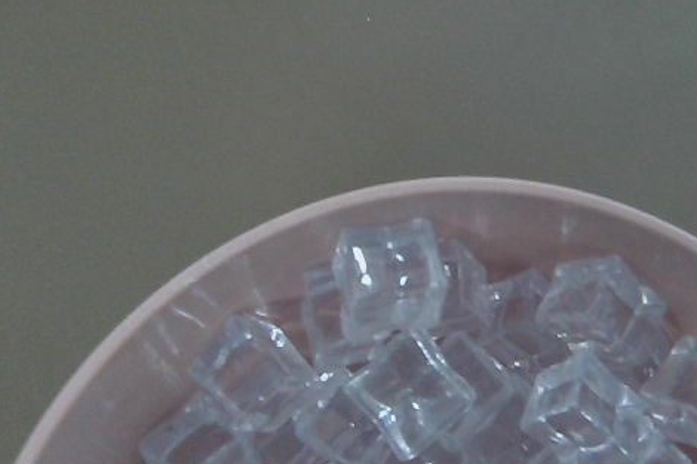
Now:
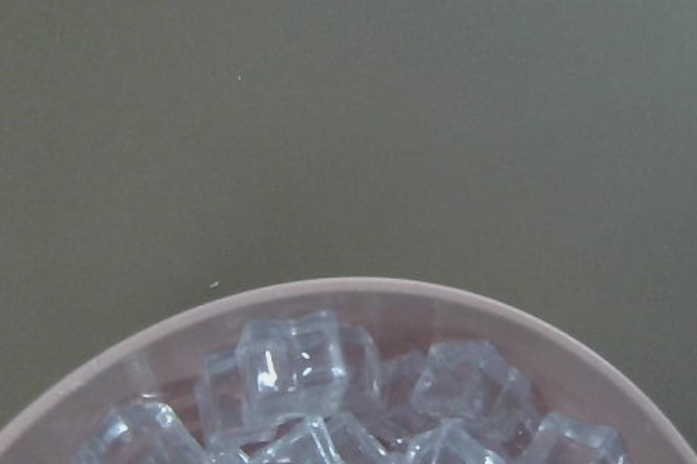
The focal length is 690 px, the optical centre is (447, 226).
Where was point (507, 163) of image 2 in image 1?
[626, 104]
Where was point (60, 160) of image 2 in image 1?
[176, 104]
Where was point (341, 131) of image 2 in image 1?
[450, 72]
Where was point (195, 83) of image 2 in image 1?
[304, 28]
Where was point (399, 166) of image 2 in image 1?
[510, 108]
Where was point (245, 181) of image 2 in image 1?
[353, 124]
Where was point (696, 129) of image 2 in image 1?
out of view
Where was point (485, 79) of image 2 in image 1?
[601, 17]
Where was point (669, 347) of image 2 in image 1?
out of view
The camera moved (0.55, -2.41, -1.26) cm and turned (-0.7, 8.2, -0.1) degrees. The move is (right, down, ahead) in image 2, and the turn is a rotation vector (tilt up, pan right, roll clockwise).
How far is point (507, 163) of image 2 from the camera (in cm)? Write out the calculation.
Match in image 1: (626, 104)
Lens distortion: small
Corrected for the turn = (626, 104) rotated by (0.7, -8.2, 0.1) degrees = (524, 99)
Parallax in y = 99 - 163 = -64 px
Pixels from centre = 99 - 226 = -127 px
Depth = (focal length × move down - pixels from centre × move ahead) / parallax = (690 × (-2.41) - (-127) × (-1.26)) / (-64) = (-1662.9 - 160.02) / (-64) = -1822.92 / (-64) = 28.5 cm
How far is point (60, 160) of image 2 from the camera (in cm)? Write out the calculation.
Match in image 1: (176, 104)
Lens distortion: small
Corrected for the turn = (176, 104) rotated by (0.7, -8.2, 0.1) degrees = (54, 86)
Parallax in y = 86 - 160 = -74 px
Pixels from centre = 86 - 226 = -140 px
Depth = (focal length × move down - pixels from centre × move ahead) / parallax = (690 × (-2.41) - (-140) × (-1.26)) / (-74) = (-1662.9 - 176.4) / (-74) = -1839.3 / (-74) = 24.9 cm
